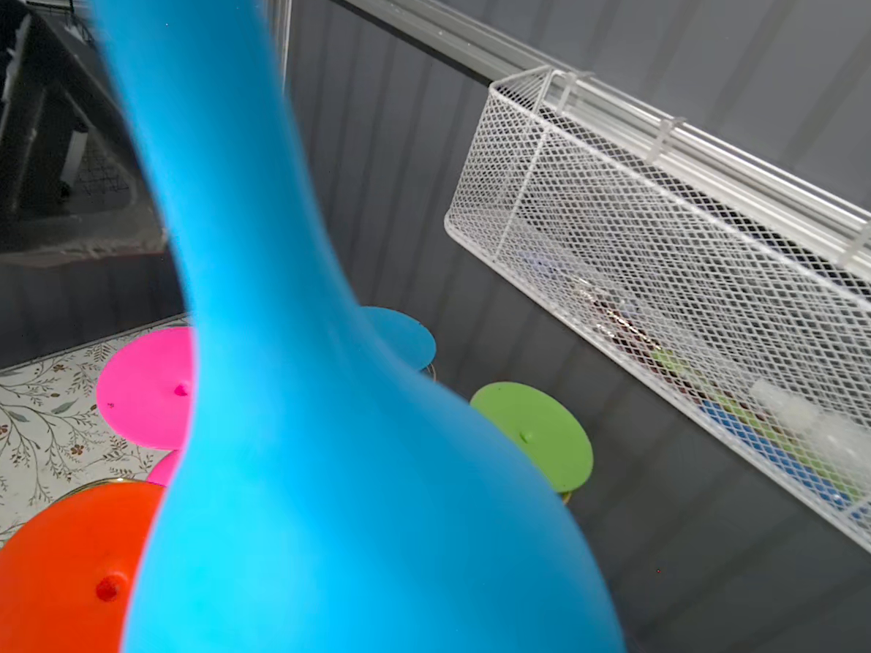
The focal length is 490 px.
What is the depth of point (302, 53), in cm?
65.2
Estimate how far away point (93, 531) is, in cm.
18.5
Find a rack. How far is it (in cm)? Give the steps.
Position in the image: (804, 362)
Opposite edges: (709, 431), (868, 218)
Size in pixels = sqrt((868 - 709)**2 + (431 - 218)**2) = 266 px
Real size ~ 15.9 cm
Distance from the camera = focal length * real size / size in pixels = 490 * 15.9 / 266 = 29.3 cm
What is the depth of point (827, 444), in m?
0.305
